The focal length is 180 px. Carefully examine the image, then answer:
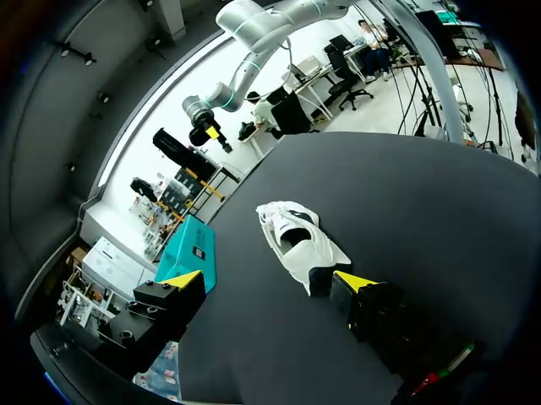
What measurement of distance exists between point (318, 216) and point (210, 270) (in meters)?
0.425

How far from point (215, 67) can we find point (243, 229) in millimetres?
3337

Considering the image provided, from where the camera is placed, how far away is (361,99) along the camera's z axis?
94.52 inches

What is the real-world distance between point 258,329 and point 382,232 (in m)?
0.309

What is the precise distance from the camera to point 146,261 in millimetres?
2752

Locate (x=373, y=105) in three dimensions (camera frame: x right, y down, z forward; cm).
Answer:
(157.3, -154.0, 202.4)

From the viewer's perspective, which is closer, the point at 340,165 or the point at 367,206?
the point at 367,206

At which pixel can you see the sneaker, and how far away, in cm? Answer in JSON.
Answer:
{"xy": [301, 244], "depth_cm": 23.0}

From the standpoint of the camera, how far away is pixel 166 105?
2.492 metres

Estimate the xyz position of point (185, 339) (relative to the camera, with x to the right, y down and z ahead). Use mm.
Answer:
(-295, 471, 452)

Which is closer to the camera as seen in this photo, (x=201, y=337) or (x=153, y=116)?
(x=201, y=337)

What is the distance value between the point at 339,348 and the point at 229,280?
39.3 centimetres

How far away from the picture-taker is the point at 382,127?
161.1 centimetres

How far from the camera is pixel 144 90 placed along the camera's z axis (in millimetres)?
1985

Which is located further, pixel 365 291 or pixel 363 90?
pixel 363 90

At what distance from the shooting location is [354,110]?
7.618 feet

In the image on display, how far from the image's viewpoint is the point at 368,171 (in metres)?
0.368

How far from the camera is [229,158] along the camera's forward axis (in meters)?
3.108
